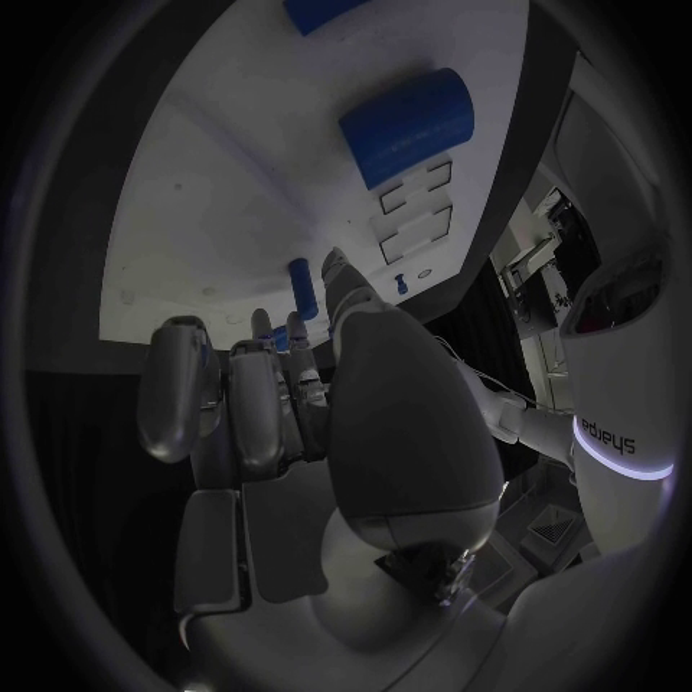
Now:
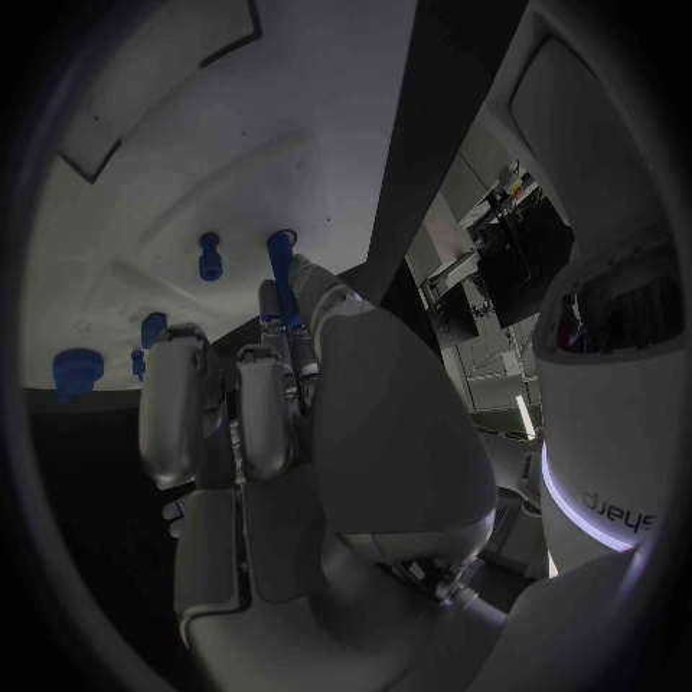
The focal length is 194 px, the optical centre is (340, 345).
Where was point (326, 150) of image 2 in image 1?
[450, 238]
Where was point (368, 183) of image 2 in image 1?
[465, 242]
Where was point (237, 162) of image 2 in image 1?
[420, 250]
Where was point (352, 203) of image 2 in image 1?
[456, 251]
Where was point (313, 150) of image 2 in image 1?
[446, 241]
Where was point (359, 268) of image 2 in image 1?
[455, 277]
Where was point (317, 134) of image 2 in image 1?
[448, 235]
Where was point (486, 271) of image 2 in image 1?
[562, 260]
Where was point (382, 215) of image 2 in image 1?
[471, 251]
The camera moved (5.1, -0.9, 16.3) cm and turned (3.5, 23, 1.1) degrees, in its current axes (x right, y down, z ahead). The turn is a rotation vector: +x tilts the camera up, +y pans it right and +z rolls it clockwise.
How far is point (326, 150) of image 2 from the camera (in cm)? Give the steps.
In image 1: (450, 238)
Lens distortion: too large to triangulate
Estimated depth ≈ 8.7 cm
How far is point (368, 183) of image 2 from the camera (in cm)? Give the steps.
In image 1: (465, 242)
Lens distortion: too large to triangulate
Estimated depth ≈ 12.4 cm
